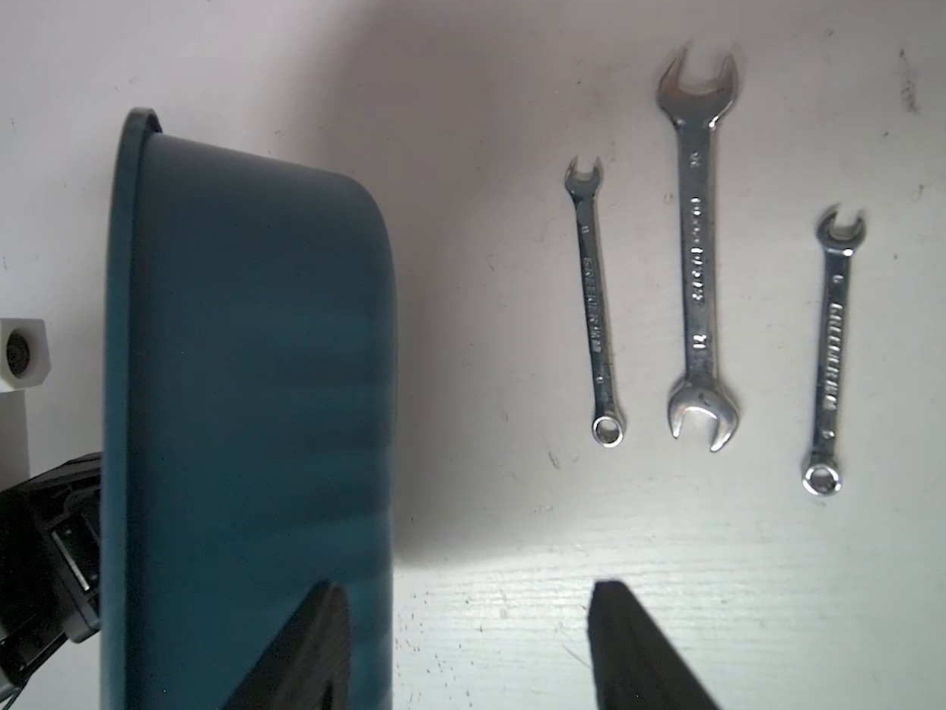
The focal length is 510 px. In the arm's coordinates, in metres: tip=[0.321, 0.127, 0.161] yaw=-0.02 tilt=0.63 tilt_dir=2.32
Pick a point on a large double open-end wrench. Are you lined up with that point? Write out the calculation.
Large double open-end wrench: at (692, 111)
Where the gripper would land if lowered straight down: (619, 428)
Offset right in the image ≈ 0.028 m
Offset up in the image ≈ 0.124 m
Image right, in the arm's axes = (cos(yaw), sin(yaw)) = (cos(-0.02), sin(-0.02)) = (1.000, -0.020)
Image up, in the arm's axes = (-sin(yaw), cos(yaw)) = (0.020, 1.000)
Move = offset right · image right + offset up · image up = 0.028 · (1.000, -0.020) + 0.124 · (0.020, 1.000) = (0.030, 0.123) m
Target = tip + move = (0.321, 0.127) + (0.030, 0.123) = (0.351, 0.250) m
Distance to move = √(0.030² + 0.123²) = 0.127 m
Lined up (within 0.02 m)? 0.127 ≥ 0.02, so no
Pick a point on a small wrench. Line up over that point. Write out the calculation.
Small wrench: at (580, 187)
Where the gripper would land if lowered straight down: (619, 428)
Offset right in the image ≈ -0.018 m
Offset up in the image ≈ 0.100 m
Image right, in the arm's axes = (cos(yaw), sin(yaw)) = (cos(-0.02), sin(-0.02)) = (1.000, -0.020)
Image up, in the arm's axes = (-sin(yaw), cos(yaw)) = (0.020, 1.000)
Move = offset right · image right + offset up · image up = -0.018 · (1.000, -0.020) + 0.100 · (0.020, 1.000) = (-0.016, 0.100) m
Target = tip + move = (0.321, 0.127) + (-0.016, 0.100) = (0.305, 0.227) m
Distance to move = √((-0.016)² + 0.100²) = 0.101 m
Lined up before moving (within 0.02 m)? 0.101 ≥ 0.02, so no
